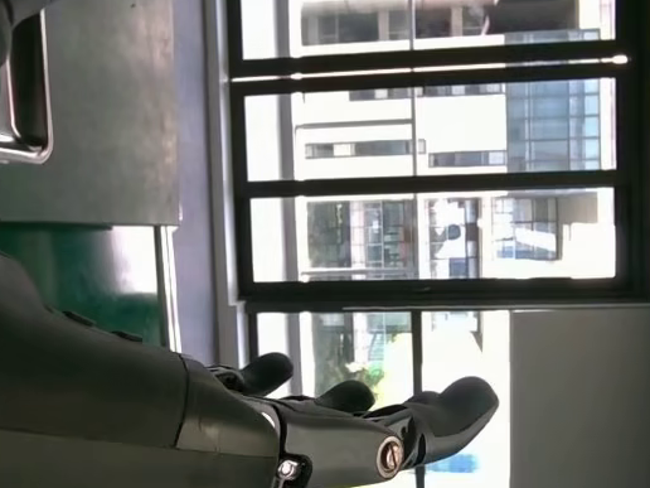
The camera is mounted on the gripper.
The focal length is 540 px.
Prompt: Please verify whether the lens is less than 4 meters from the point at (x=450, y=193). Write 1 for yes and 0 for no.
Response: 1

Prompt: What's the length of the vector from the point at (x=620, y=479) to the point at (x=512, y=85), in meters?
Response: 1.36 meters

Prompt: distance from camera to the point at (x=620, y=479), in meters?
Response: 1.70 meters

